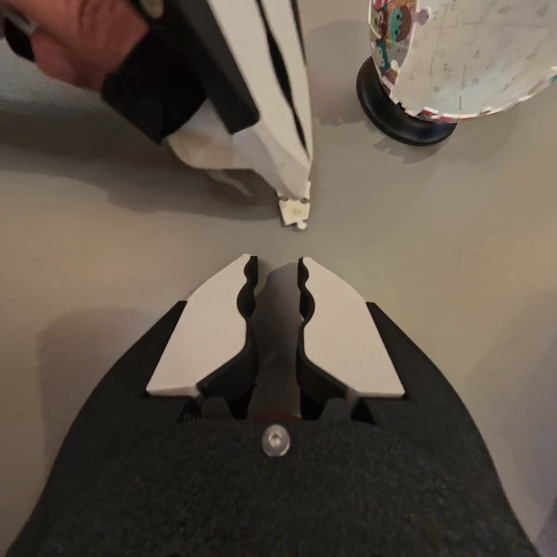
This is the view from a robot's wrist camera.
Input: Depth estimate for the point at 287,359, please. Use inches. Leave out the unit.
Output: 5.5
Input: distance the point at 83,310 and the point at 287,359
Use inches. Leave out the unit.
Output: 4.6
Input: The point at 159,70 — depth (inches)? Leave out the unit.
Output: 2.9
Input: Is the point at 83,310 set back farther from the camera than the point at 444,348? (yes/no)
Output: no
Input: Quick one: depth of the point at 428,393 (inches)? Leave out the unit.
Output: 2.4
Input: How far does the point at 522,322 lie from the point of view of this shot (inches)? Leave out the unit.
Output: 6.8
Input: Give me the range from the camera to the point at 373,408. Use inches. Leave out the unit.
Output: 2.3
